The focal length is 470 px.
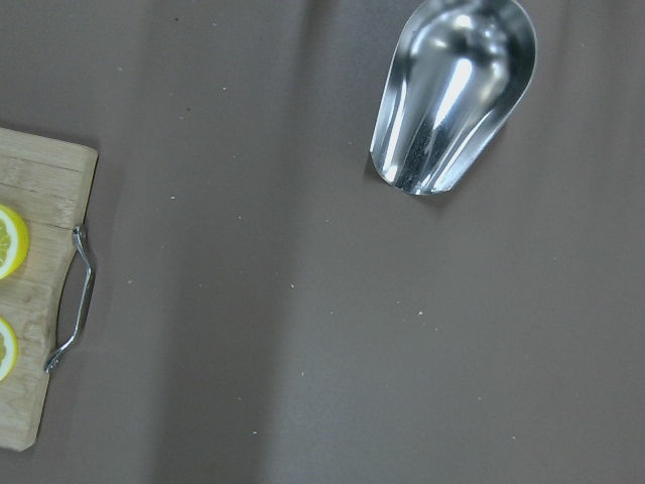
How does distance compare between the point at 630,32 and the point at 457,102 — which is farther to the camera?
the point at 630,32

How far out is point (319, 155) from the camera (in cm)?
36.8

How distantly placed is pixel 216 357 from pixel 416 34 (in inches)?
11.21

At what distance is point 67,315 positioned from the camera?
0.369m

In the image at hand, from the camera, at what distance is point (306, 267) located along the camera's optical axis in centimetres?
36.7

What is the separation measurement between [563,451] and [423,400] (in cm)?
11.5

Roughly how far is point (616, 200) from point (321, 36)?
26.3 centimetres

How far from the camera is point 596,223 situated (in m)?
0.362

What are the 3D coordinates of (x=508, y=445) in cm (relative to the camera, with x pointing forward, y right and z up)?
(36.2, 14.4, -15.9)

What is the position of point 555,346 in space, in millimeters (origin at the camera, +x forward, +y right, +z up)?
(362, 180, -82)

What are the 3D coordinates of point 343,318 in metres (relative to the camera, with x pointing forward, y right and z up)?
(0.366, 0.015, -0.061)

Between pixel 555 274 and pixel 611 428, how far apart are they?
127 mm

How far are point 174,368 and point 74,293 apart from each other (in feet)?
0.326

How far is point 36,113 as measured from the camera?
0.373m

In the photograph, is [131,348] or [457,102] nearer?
[457,102]

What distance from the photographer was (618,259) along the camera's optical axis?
1.186 feet

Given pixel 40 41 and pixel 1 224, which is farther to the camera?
pixel 40 41

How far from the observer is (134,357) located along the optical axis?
0.369 m

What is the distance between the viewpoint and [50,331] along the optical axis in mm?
361

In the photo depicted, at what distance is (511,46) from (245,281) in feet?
0.855

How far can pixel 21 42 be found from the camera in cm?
37.4
